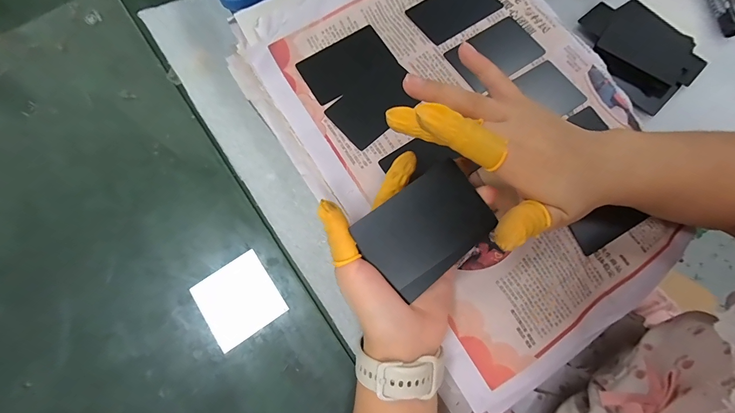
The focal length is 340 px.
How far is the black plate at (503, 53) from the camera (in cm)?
32.2
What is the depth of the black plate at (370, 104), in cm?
31.1
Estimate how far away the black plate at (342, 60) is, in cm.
32.4
